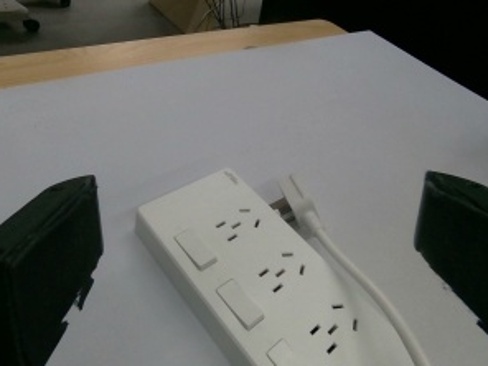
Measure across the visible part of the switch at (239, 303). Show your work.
Real span: about 2.9 cm
Edges: (223, 284), (256, 323)
Span in pixels = sqrt((256 - 223)^2 + (323 - 284)^2) = 51 px
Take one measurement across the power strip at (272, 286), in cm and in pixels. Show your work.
Real span: about 8.6 cm
Edges: (213, 336), (315, 252)
Span in pixels = sqrt((315 - 213)^2 + (336 - 252)^2) = 132 px
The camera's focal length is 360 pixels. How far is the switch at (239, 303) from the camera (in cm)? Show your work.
Depth = focal length * real span / span in pixels = 360 * 2.9 / 51 = 20.5 cm
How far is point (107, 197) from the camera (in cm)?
27.5
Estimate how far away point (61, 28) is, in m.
1.75
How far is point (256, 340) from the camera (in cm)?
19.4
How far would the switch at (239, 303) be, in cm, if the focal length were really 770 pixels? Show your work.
Depth = focal length * real span / span in pixels = 770 * 2.9 / 51 = 43.8 cm
